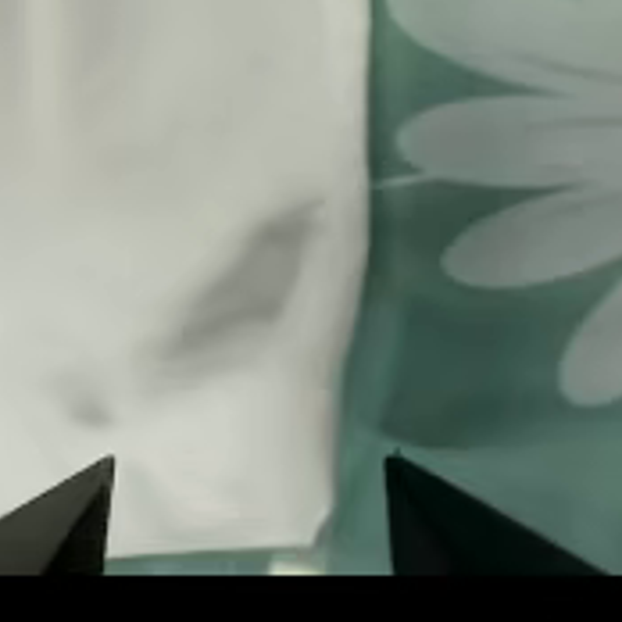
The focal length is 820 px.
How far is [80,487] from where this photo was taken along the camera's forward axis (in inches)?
6.62

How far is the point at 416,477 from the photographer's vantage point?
0.598 ft

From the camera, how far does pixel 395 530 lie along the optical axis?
0.614 feet

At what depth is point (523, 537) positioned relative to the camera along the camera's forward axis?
5.86 inches

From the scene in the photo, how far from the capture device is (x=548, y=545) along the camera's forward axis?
146 millimetres

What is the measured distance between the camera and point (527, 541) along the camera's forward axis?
0.483 ft
